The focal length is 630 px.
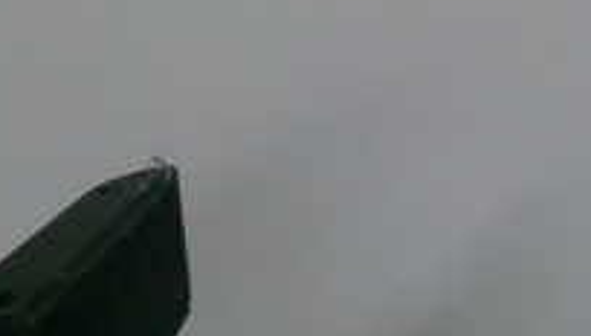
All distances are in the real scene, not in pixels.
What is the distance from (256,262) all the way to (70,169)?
7.1 cm

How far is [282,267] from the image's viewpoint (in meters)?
0.173

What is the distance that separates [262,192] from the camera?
7.45 inches

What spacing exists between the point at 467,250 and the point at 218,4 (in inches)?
5.49

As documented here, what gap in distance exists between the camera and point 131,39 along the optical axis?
24.2 cm

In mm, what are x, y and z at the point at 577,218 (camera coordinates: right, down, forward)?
(78, 14, 164)

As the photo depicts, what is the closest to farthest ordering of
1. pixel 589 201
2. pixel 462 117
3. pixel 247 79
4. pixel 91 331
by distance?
pixel 91 331
pixel 589 201
pixel 462 117
pixel 247 79

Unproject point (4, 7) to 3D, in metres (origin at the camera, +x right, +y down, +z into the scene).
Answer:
(-0.113, -0.064, 0.266)

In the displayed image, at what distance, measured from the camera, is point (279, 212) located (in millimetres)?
184

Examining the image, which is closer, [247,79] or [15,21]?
[247,79]

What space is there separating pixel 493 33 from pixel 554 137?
5.0 cm

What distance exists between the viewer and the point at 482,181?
0.177m

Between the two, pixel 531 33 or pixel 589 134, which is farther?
pixel 531 33

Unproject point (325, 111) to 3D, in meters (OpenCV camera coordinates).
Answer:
(0.010, -0.018, 0.204)

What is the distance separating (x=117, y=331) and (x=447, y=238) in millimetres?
109

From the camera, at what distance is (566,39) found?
20.5cm

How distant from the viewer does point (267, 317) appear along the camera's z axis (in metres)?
0.165

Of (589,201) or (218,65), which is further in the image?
(218,65)

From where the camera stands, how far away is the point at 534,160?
17.8 cm

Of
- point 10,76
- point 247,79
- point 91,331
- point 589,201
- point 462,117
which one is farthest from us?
point 10,76

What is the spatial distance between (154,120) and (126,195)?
13.0 centimetres

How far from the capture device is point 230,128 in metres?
0.207

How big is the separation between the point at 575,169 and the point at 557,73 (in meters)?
0.039
